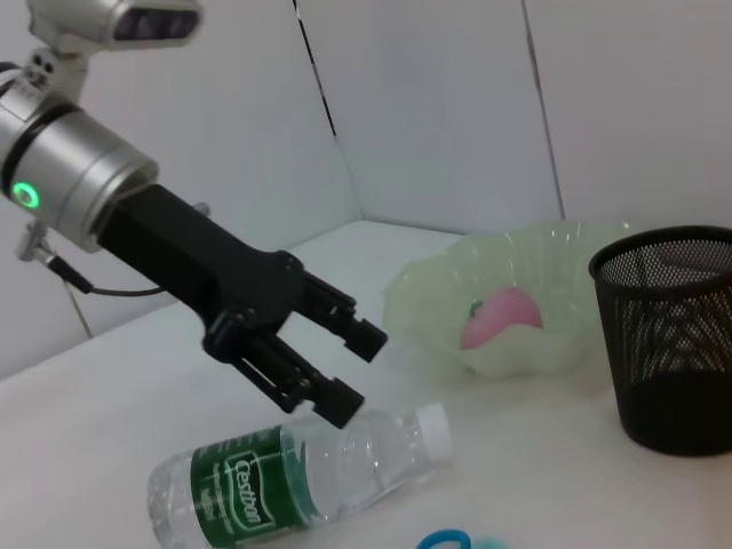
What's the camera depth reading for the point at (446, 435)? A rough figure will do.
Approximately 409 millimetres
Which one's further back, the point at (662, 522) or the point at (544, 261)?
The point at (544, 261)
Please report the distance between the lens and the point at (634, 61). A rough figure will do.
Approximately 542 millimetres
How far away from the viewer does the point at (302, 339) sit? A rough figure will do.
Approximately 672 millimetres
